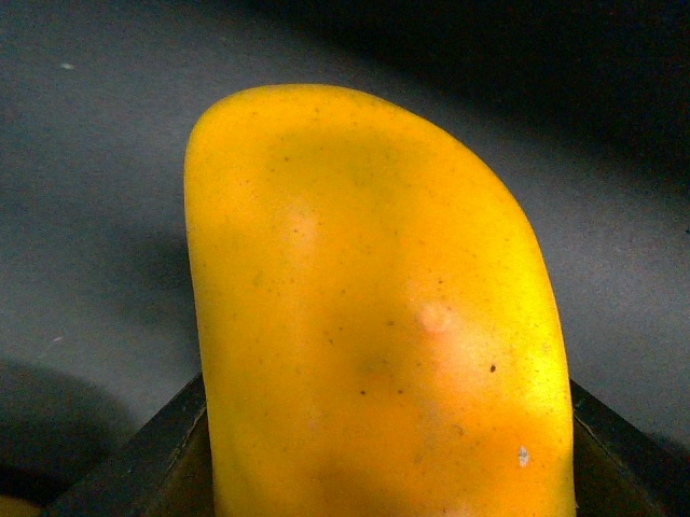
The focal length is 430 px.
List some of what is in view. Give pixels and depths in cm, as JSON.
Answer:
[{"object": "mango", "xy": [367, 324], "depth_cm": 6.1}]

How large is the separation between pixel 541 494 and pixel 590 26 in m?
0.133

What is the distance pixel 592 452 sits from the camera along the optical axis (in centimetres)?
7.8

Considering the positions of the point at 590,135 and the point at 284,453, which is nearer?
the point at 284,453

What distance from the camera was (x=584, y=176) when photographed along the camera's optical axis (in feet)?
0.437

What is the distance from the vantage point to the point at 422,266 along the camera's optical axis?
6.2cm

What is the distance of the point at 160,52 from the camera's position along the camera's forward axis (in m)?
0.116

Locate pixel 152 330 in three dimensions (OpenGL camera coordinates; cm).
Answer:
(-5.5, -1.9, -12.2)

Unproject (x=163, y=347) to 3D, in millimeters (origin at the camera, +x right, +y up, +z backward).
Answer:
(-52, -24, -123)

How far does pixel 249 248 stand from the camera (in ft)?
0.209

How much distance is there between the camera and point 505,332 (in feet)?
0.211

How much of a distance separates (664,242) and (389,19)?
0.368 ft

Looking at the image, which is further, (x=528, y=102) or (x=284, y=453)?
(x=528, y=102)

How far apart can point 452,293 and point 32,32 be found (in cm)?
12.7

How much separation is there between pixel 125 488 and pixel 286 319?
39 mm

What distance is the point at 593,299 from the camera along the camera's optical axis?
137 mm

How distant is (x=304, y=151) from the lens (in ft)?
0.216
